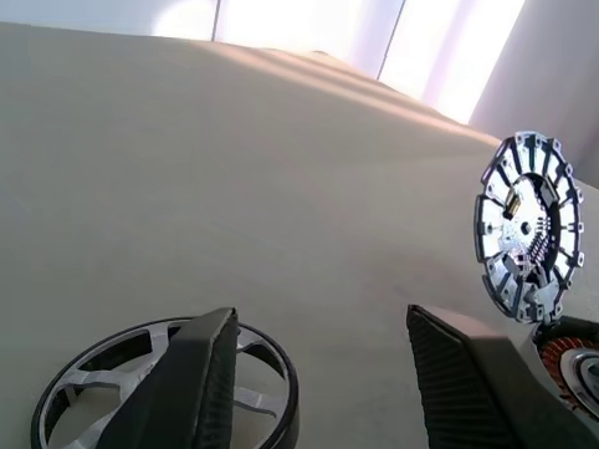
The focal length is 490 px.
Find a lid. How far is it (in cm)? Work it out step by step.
Location: (527, 224)
Endpoints: (529, 132), (529, 322)
Size in the image = 322 − 132 = 190 px
True size ≈ 9.2 cm
Depth = focal length × true size ÷ size in the image = 490 × 9.2 ÷ 190 = 23.7 cm
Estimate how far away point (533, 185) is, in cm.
24.5
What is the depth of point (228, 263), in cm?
27.9
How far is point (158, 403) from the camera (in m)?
0.068
